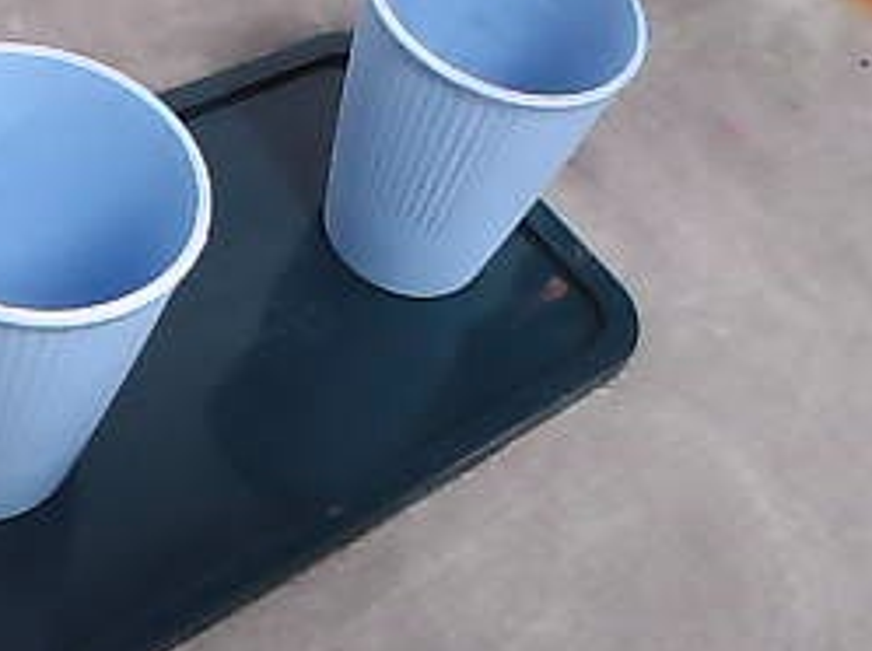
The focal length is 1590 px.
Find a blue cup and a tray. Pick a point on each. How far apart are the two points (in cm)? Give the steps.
Blue cup: pixel (22, 190), depth ≈ 40.7 cm
Tray: pixel (295, 400), depth ≈ 47.1 cm
Offset across the image ≈ 9.2 cm
Depth offset = 47.1 − 40.7 = 6.4 cm
Total distance = √(offset across the image² + depth offset²) = √(9.2² + 6.4²) = 11.2 cm
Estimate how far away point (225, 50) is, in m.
0.56
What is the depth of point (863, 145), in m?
0.63
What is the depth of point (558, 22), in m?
0.48
